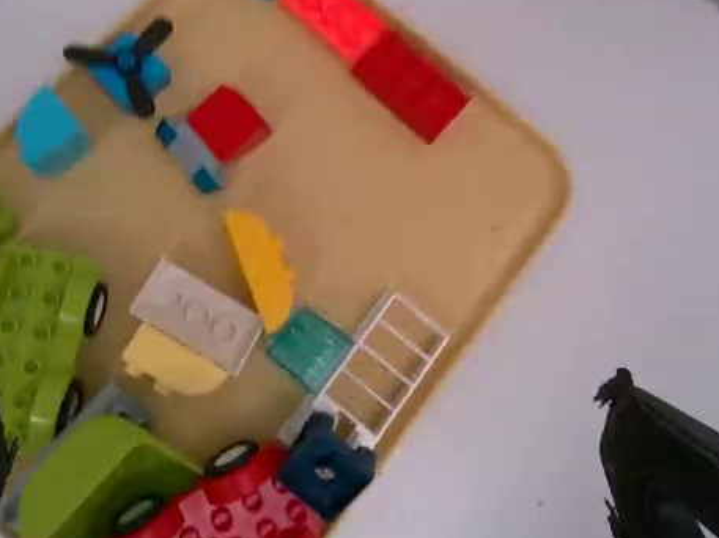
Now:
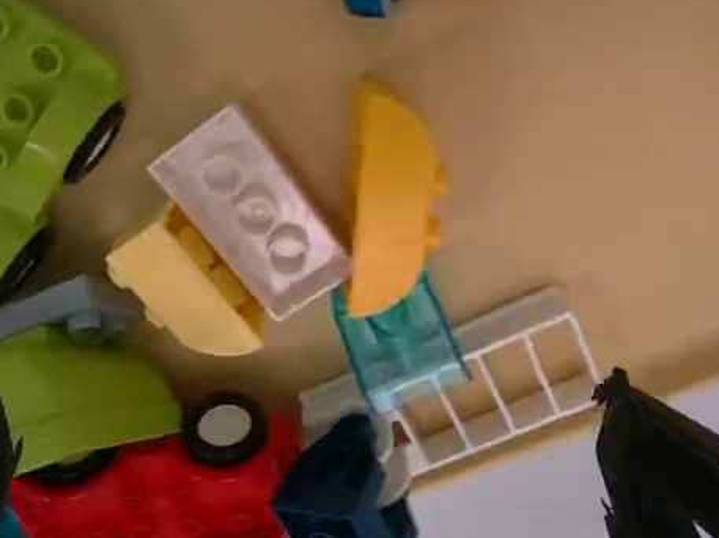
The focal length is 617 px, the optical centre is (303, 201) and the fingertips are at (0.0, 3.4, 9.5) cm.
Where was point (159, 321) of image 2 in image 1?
[167, 389]
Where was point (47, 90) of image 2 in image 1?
[63, 283]
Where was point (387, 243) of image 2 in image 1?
[266, 283]
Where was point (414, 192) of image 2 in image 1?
[268, 252]
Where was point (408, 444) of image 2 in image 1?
[355, 425]
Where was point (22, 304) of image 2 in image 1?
[77, 418]
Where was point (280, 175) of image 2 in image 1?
[203, 285]
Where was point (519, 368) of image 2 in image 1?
[394, 344]
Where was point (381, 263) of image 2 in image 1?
[268, 295]
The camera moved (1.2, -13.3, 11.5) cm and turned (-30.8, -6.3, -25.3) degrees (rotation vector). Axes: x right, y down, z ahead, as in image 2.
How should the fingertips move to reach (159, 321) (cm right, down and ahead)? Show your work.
Match in image 1: (167, 389)
Lens distortion: small
Corrected for the turn = (167, 389) rotated by (30.8, 6.3, 25.3) degrees = (243, -2)
Disparity in y = -2 - 321 = -323 px
Pixels from centre = -2 - 201 = -203 px
Depth = (focal length × move down - pixels from centre × move ahead) / disparity = (617 × (-13.3) - (-203) × 11.5) / (-323) = (-8206.1 - (-2334.5)) / (-323) = -5871.6 / (-323) = 18.2 cm
Right of the camera = (x - centre x) × depth / focal length = (159 - 303) × 18.2 / 617 = -4.2 cm
Down from the camera = (y - centre y) × depth / focal length = (321 - 201) × 18.2 / 617 = 3.5 cm
Offset = (right, down, depth) - fingertips = (-4.2, 3.5, 18.2) - (0.0, 3.4, 9.5) = (-4.2, 0.1, 8.7) cm
Is that point where the fingertips would close? no
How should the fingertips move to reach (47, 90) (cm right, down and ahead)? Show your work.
Match in image 1: (63, 283)
Lens distortion: small
Corrected for the turn = (63, 283) rotated by (30.8, 6.3, 25.3) degrees = (178, -160)
Disparity in y = -160 - 90 = -250 px
Pixels from centre = -160 - 201 = -361 px
Depth = (focal length × move down - pixels from centre × move ahead) / disparity = (617 × (-13.3) - (-361) × 11.5) / (-250) = (-8206.1 - (-4151.5)) / (-250) = -4054.6 / (-250) = 16.2 cm
Right of the camera = (x - centre x) × depth / focal length = (47 - 303) × 16.2 / 617 = -6.7 cm
Down from the camera = (y - centre y) × depth / focal length = (90 - 201) × 16.2 / 617 = -2.9 cm
Offset = (right, down, depth) - fingertips = (-6.7, -2.9, 16.2) - (0.0, 3.4, 9.5) = (-6.7, -6.3, 6.7) cm
Is that point where the fingertips would close? no
